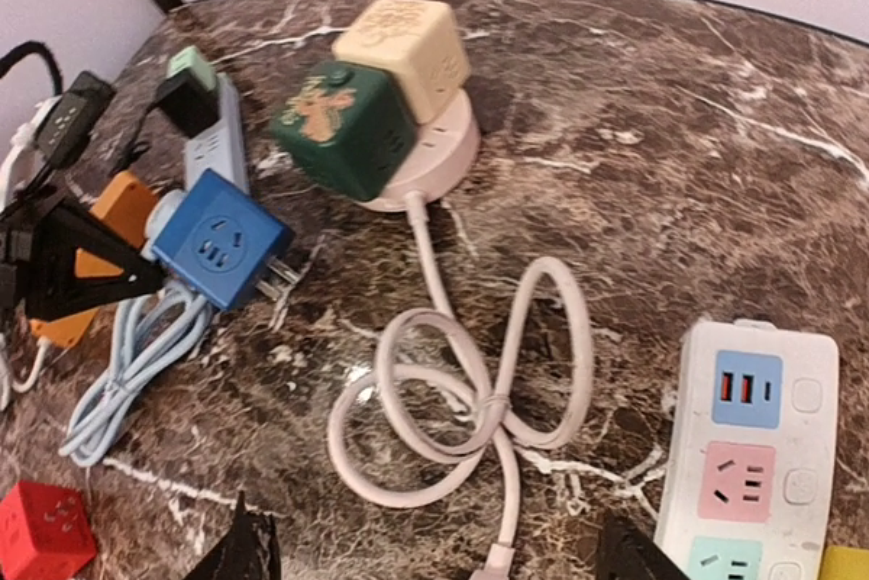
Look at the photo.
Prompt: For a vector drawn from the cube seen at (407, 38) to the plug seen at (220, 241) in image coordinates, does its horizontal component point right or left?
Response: left

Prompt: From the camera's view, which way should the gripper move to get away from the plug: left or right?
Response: right

